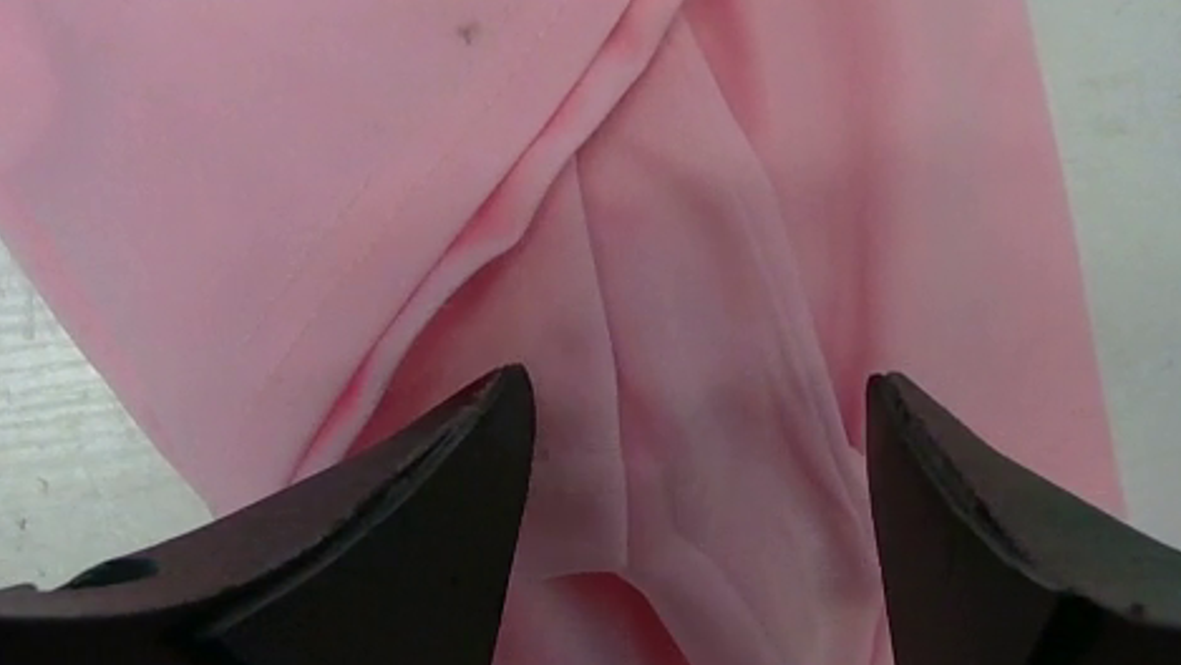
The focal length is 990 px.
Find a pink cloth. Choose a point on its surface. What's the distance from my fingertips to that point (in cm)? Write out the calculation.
Where the fingertips would meet: at (701, 390), depth ≈ 14.9 cm
Pink cloth: at (419, 23), depth ≈ 16.8 cm
Forward = object depth − fingertip depth = 16.8 − 14.9 = 1.9 cm
Right of the fingertips ≈ -4.9 cm
Down from the fingertips ≈ -6.0 cm
Straight-line distance = √(forward² + right² + down²) = √(1.9² + (-4.9)² + (-6.0)²) = 8.0 cm
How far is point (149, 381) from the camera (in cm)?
16.1
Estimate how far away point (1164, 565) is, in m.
0.078
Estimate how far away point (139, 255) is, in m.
0.159
